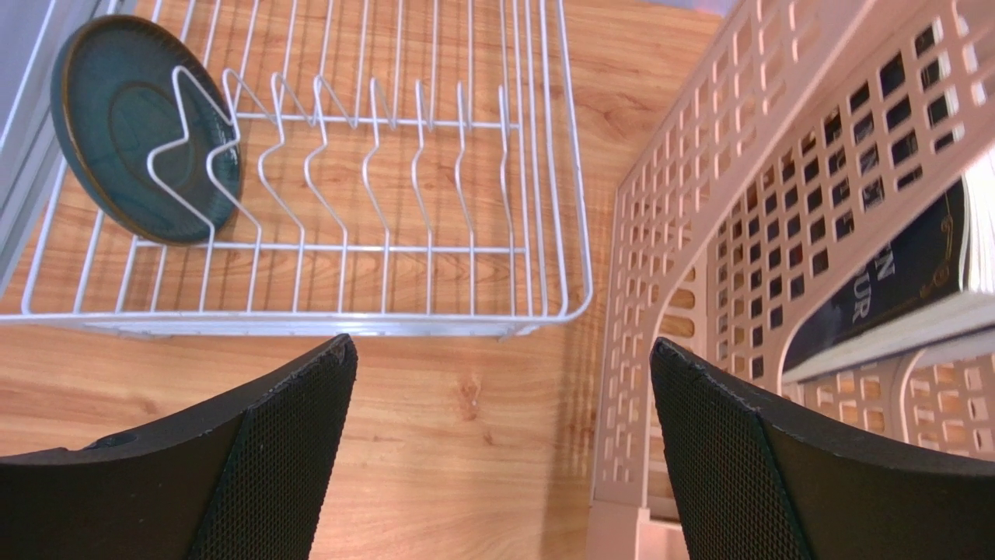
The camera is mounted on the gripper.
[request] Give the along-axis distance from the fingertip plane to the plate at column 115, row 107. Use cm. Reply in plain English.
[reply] To be level with the plate at column 115, row 107, the gripper must still advance 18.4 cm.
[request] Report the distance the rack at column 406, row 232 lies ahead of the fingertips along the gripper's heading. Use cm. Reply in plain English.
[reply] Along the gripper's pointing direction, the rack at column 406, row 232 lies ahead of the fingertips by 20.3 cm.
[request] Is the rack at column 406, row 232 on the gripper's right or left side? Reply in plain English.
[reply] Compared with the jaws, the rack at column 406, row 232 is off to the left.
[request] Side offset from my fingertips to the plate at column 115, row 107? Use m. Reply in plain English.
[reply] The horizontal offset in the image from the tool tip to the plate at column 115, row 107 is 0.230 m to the left.
